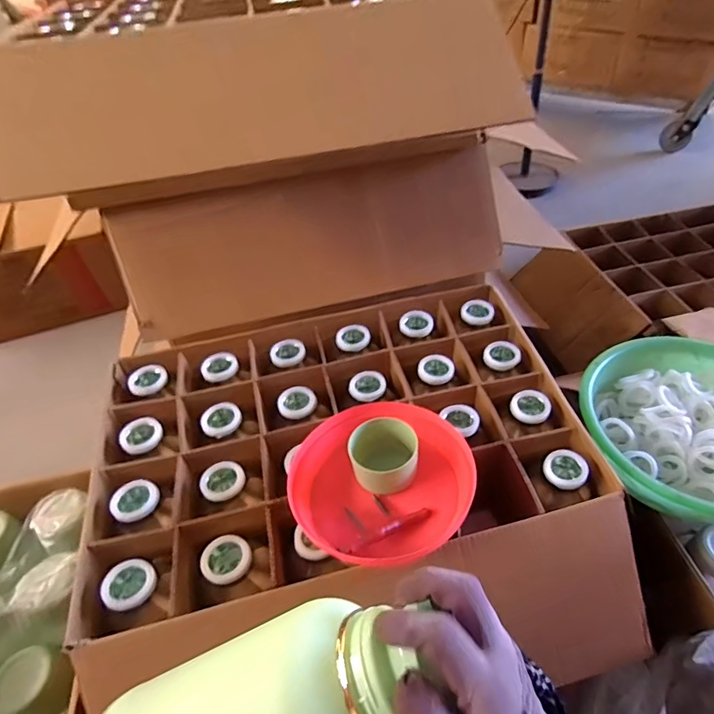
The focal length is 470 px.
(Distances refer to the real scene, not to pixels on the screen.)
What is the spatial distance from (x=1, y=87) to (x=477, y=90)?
66.4 cm

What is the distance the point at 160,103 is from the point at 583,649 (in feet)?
3.322

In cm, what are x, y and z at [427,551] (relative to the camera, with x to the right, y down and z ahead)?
(8.5, 23.4, 52.5)

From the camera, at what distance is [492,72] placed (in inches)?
30.19

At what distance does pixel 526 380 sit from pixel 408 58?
21.42 inches

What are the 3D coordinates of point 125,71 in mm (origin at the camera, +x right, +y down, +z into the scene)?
(-336, -414, 798)

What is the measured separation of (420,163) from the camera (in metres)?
0.888

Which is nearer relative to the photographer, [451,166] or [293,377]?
[293,377]

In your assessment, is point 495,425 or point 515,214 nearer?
point 495,425

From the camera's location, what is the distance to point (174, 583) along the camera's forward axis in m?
0.551

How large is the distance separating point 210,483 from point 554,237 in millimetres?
970

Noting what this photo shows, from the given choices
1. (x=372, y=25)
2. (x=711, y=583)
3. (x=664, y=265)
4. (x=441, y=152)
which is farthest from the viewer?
(x=664, y=265)

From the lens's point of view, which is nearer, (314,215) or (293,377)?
(293,377)

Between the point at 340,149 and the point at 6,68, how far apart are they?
46.2cm

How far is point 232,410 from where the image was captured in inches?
29.00

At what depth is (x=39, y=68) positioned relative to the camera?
74.1 centimetres

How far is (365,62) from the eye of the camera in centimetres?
82.2

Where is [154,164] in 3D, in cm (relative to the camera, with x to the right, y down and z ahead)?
(-32.5, -30.7, 85.7)

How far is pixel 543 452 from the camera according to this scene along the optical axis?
2.091 feet

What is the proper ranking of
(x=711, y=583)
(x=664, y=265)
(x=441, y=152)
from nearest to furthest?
(x=711, y=583)
(x=441, y=152)
(x=664, y=265)

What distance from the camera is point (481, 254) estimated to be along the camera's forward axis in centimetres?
90.1

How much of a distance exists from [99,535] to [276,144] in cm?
69.1

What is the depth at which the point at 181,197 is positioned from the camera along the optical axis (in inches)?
35.11
